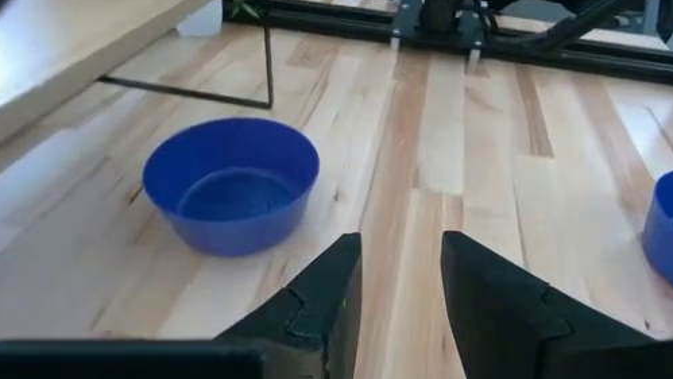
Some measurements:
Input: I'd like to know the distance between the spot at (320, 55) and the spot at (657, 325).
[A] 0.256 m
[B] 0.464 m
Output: [B] 0.464 m
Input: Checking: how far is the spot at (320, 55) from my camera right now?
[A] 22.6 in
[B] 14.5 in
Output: [A] 22.6 in
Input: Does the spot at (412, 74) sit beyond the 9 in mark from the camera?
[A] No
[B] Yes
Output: [B] Yes
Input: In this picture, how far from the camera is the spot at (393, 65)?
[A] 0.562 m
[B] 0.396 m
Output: [A] 0.562 m
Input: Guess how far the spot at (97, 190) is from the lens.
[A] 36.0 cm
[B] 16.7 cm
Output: [A] 36.0 cm
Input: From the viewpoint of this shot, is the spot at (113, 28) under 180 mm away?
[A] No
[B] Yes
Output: [A] No
